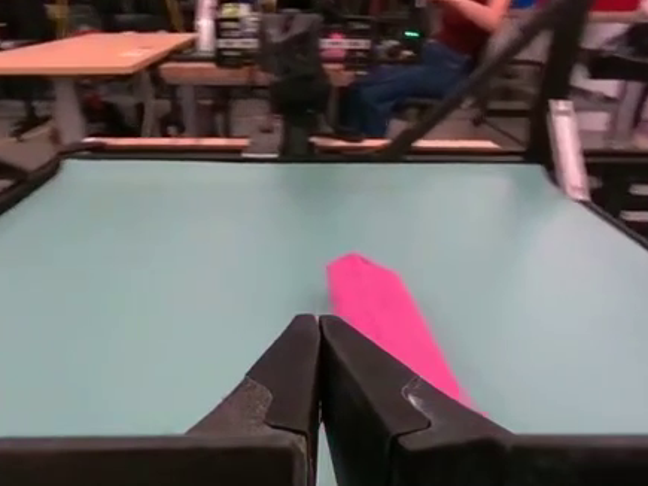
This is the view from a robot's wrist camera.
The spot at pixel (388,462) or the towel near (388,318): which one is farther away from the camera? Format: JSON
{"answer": "towel near (388,318)"}
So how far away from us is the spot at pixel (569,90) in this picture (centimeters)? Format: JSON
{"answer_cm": 69.2}
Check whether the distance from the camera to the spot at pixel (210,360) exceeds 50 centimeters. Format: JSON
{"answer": false}
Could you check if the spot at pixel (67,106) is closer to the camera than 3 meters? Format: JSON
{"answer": true}
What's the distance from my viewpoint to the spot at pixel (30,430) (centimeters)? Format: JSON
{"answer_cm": 29.4}
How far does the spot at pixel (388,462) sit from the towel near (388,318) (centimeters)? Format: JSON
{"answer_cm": 30.6}
